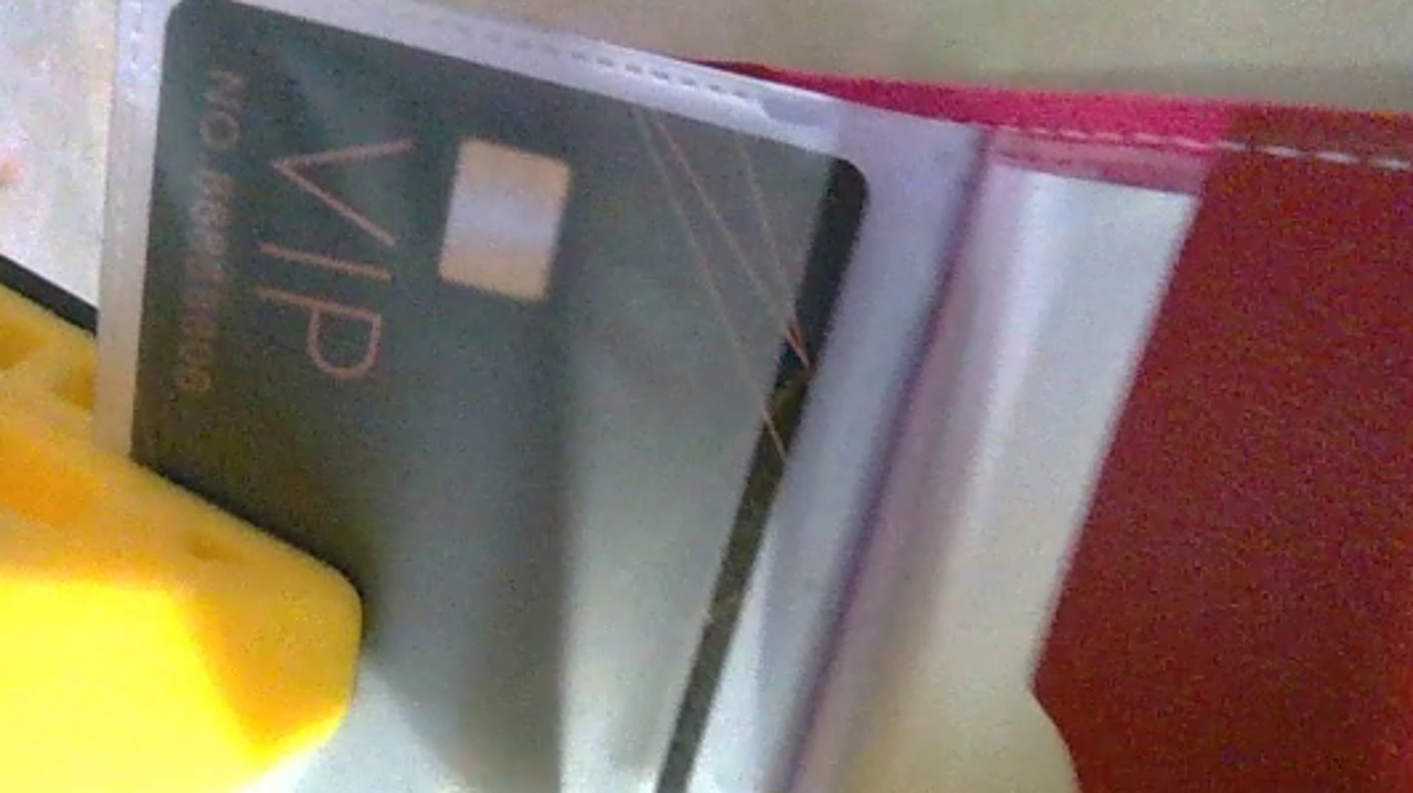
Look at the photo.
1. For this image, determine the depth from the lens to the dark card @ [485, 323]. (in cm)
9.0
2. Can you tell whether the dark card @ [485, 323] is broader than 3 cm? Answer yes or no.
Yes
